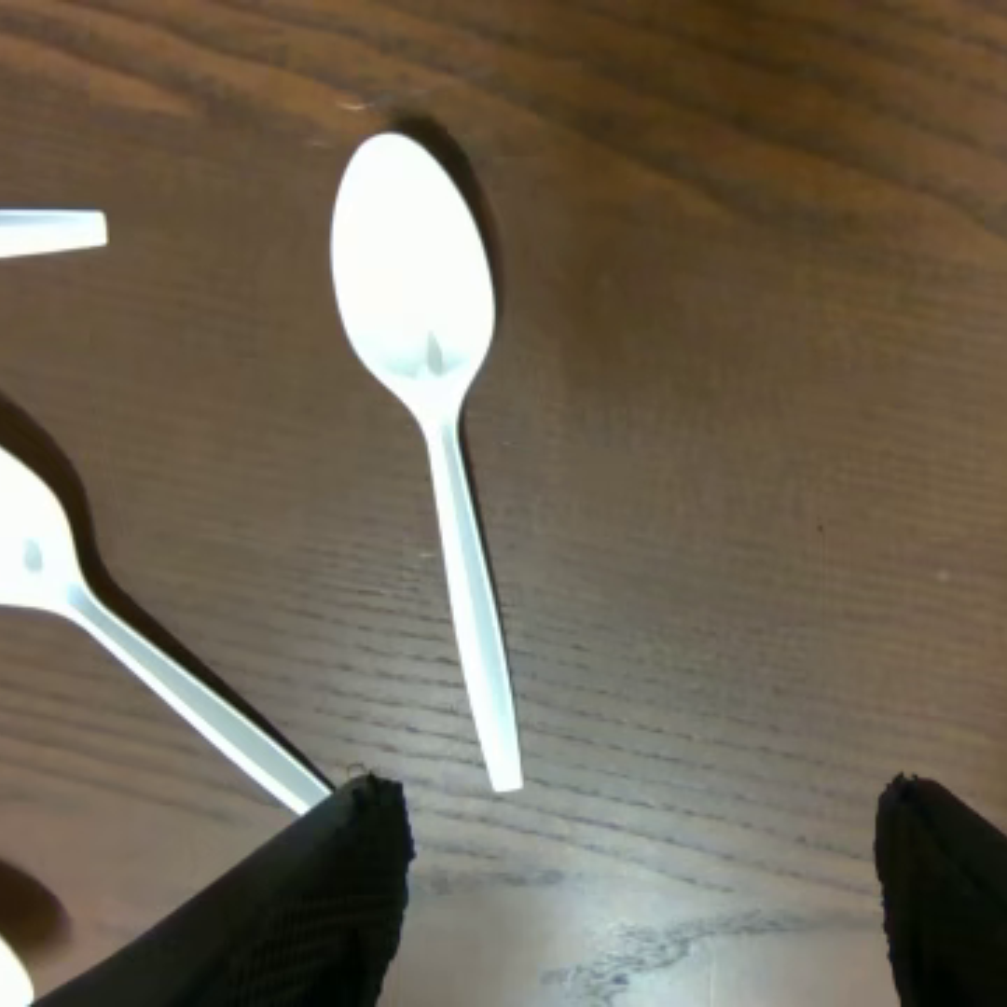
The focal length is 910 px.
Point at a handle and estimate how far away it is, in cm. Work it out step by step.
Pixel: (468, 572)
Opposite edges: (439, 420), (506, 789)
Size in the image = sqrt((506 - 439)**2 + (789 - 420)**2) = 375 px
True size ~ 10.1 cm
Depth = focal length * true size / size in the image = 910 * 10.1 / 375 = 24.5 cm
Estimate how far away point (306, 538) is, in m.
0.236
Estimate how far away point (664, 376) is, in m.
0.235
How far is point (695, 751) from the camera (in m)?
0.249
